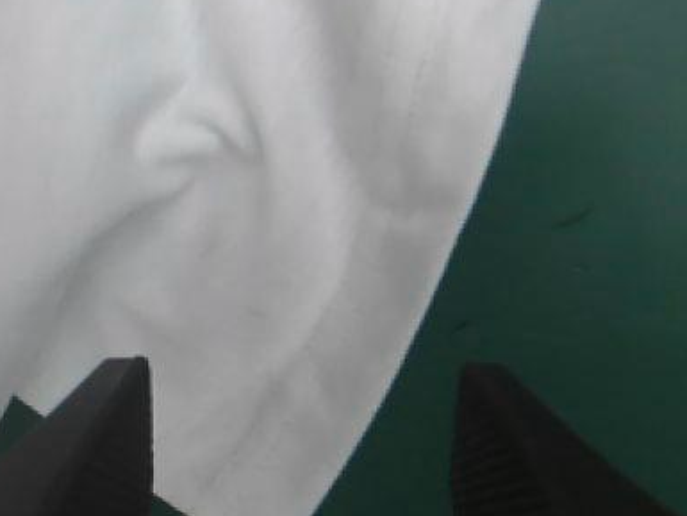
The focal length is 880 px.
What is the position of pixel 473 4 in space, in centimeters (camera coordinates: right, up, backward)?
(2.3, 4.6, -15.7)

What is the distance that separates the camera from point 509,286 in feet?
0.602

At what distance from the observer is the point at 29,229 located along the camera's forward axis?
17.3 centimetres

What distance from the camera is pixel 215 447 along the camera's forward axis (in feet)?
0.635

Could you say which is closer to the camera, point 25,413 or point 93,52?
point 93,52

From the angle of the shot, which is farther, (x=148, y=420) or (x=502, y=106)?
(x=502, y=106)

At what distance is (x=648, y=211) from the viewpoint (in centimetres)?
17.7

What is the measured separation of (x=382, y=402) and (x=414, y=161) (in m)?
0.055

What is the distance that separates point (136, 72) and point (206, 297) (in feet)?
0.157

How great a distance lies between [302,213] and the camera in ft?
0.568

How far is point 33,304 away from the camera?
7.08 inches

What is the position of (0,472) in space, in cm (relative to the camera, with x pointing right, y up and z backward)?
(-3.4, -2.1, -8.8)

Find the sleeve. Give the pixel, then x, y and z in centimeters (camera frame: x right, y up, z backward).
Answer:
[257, 504], at (-1.9, -5.4, -19.8)

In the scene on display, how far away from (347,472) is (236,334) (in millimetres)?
41

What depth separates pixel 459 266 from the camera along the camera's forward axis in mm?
182

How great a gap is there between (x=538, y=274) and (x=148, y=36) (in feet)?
0.298

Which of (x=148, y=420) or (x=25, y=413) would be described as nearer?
(x=148, y=420)

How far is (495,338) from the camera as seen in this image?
18.8 centimetres
